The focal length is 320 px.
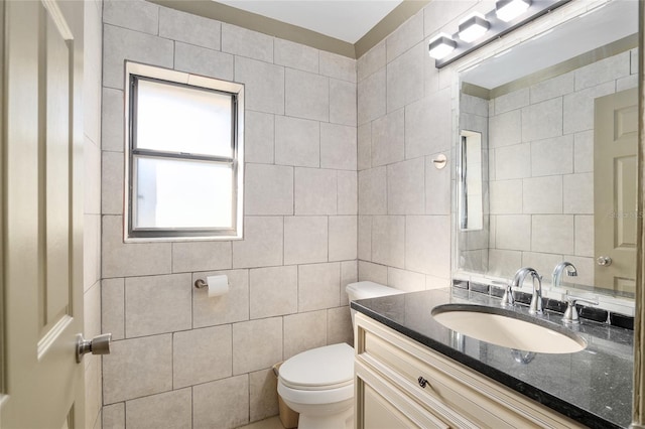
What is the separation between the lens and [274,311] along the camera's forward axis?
2064 millimetres

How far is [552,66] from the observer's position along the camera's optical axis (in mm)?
1246

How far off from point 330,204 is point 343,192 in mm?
141

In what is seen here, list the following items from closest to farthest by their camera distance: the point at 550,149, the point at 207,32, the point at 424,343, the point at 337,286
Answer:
1. the point at 424,343
2. the point at 550,149
3. the point at 207,32
4. the point at 337,286

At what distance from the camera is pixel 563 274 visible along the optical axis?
1.20 metres

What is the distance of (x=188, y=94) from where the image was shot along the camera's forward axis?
2035 millimetres

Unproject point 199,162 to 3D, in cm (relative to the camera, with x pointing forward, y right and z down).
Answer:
(205, -78, -33)

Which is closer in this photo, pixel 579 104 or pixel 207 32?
pixel 579 104

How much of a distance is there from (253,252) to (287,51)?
4.36 feet

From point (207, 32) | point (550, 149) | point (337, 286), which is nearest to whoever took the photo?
point (550, 149)

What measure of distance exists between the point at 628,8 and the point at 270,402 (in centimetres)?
247

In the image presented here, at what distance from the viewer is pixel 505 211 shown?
4.70 feet

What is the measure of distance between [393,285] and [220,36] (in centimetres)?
184

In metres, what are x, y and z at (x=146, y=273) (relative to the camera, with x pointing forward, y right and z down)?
(1.75, -0.95, 0.32)

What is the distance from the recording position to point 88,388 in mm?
1326

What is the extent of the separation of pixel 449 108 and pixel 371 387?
1355mm

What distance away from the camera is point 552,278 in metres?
1.22

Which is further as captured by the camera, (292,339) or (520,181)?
(292,339)

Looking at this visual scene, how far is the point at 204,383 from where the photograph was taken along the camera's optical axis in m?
1.86

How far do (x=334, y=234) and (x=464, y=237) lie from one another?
3.02 ft

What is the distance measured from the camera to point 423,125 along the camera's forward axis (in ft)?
5.89

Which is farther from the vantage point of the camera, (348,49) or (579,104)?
(348,49)

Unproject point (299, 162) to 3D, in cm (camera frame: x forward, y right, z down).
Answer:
(216, -15, -35)
